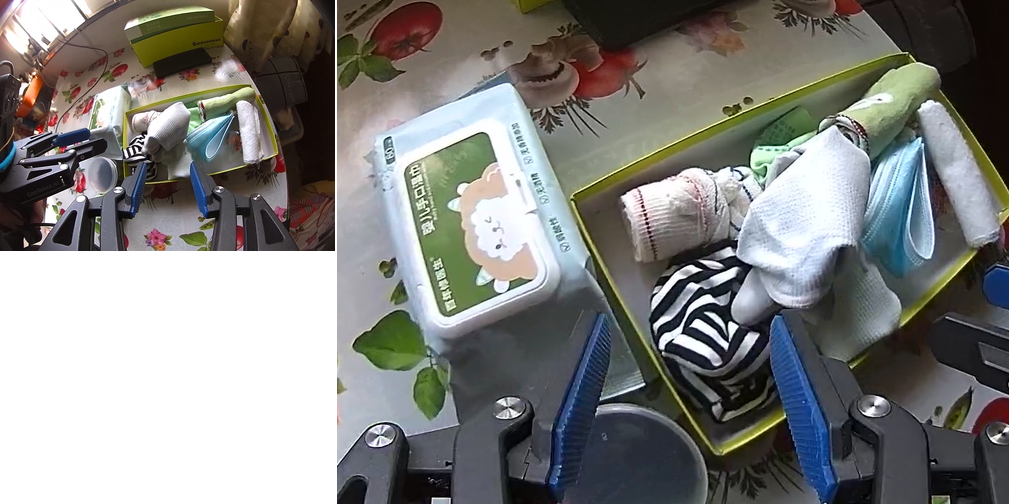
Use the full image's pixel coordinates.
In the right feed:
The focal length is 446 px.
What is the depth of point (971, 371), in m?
0.116
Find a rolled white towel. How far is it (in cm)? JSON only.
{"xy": [958, 172], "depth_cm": 25.1}
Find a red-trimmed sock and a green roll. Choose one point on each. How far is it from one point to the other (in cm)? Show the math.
Red-trimmed sock: at (668, 208), depth ≈ 22.3 cm
Green roll: at (896, 100), depth ≈ 25.5 cm
Offset across the image ≈ 15.8 cm
Depth offset = 25.5 - 22.3 = 3.2 cm
Total distance = sqrt(offset across the image^2 + depth offset^2) = sqrt(15.8^2 + 3.2^2) = 16.1 cm
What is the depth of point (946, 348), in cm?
12.7
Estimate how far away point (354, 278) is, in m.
0.220
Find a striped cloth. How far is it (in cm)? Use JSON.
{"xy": [711, 339], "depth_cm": 19.2}
